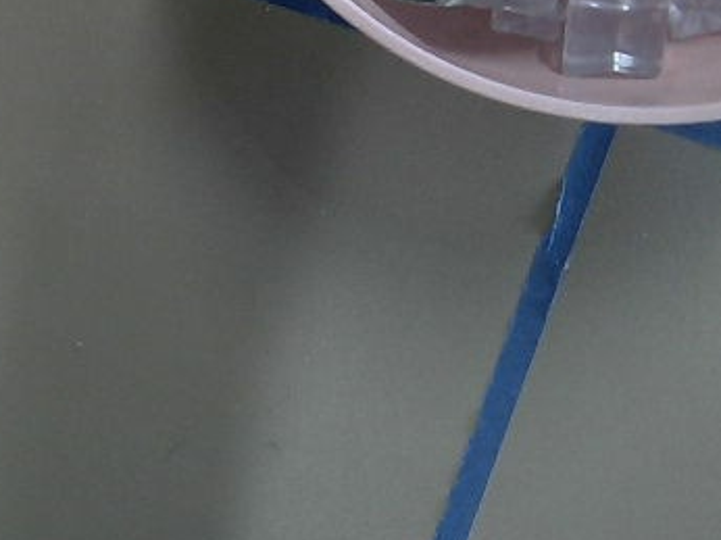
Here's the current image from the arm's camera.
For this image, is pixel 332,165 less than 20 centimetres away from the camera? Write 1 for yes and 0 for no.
0

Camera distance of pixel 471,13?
About 25.3 centimetres.

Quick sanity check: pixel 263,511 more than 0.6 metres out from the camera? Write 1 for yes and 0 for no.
0

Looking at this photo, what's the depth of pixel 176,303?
About 30.9 centimetres.

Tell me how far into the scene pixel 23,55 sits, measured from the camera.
About 29.6 centimetres.

